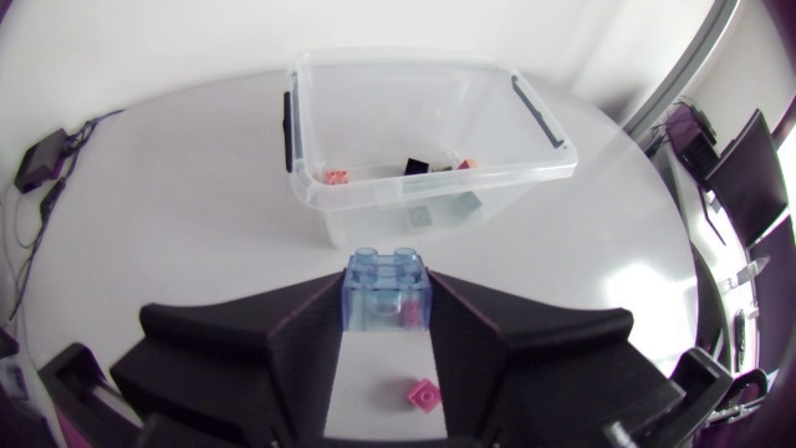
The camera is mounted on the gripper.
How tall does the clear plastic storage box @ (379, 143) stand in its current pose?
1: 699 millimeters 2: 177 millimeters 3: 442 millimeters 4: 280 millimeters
2
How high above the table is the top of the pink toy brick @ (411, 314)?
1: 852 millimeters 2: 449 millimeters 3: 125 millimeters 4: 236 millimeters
4
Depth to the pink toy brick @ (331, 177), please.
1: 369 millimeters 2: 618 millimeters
1
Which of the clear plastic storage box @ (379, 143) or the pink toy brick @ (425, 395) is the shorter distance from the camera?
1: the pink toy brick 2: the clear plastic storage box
1
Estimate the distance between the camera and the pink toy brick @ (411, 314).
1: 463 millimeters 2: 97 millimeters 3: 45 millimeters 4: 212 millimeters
2
